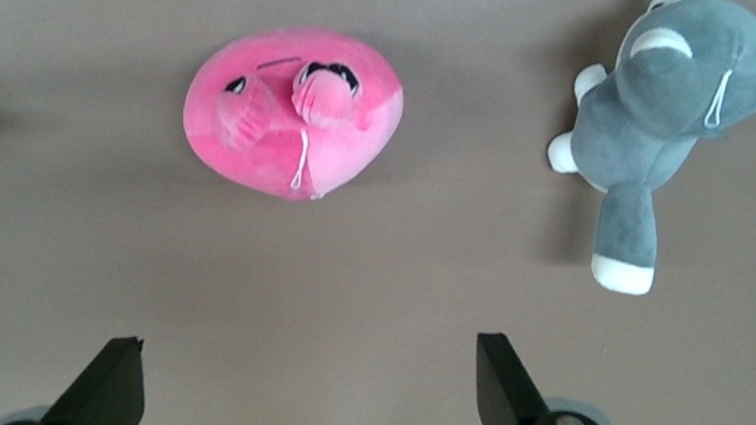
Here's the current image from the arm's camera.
Which direction, right or left from the camera's perspective, does the pink toy travel if someone pushes it directly away from the husky?
Answer: left
If the pink toy drifted to the right in the image and the husky didn't move, would the two get closer horizontally?
Answer: yes
